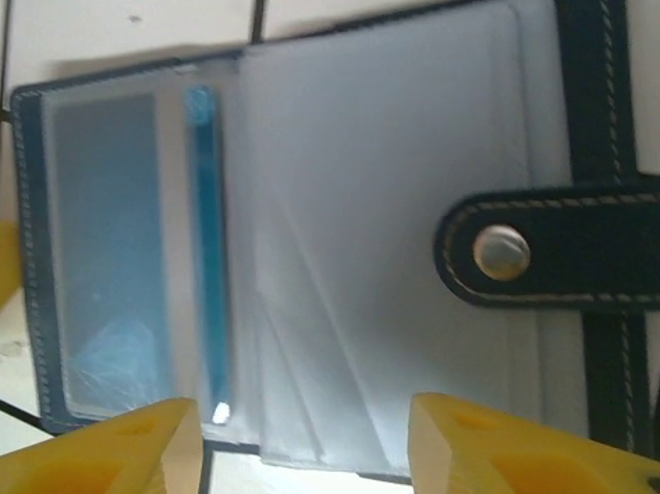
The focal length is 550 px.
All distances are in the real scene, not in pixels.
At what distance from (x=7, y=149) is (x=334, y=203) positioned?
0.125 metres

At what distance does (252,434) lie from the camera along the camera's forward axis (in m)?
0.138

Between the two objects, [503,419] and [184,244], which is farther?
[184,244]

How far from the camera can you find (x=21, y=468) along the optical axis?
0.217ft

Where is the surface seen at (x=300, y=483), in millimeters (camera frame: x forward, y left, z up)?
(140, 8, -59)

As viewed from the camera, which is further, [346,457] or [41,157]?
[41,157]

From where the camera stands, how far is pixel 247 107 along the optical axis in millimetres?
130

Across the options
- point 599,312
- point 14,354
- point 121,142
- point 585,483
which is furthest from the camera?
point 14,354

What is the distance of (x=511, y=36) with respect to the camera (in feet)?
0.354

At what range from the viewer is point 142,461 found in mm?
68

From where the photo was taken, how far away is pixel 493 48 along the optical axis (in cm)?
10.9

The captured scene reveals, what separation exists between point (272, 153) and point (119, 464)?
79 millimetres

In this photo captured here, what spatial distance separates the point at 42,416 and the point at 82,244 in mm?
56

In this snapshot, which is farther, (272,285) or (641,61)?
(272,285)

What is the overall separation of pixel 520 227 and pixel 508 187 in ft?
0.041

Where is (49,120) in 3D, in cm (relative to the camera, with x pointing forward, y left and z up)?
(15.2, 8.1, 3.7)

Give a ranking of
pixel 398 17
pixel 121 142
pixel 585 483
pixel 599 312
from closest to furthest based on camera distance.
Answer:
pixel 585 483 → pixel 599 312 → pixel 398 17 → pixel 121 142

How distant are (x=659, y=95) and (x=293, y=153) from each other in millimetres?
74

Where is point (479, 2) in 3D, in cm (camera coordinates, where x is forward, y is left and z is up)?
(11.2, -3.1, 5.0)

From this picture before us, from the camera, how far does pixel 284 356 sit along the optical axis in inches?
5.25

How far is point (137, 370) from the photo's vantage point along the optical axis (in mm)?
149

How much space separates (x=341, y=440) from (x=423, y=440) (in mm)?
47

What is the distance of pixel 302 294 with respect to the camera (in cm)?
13.0
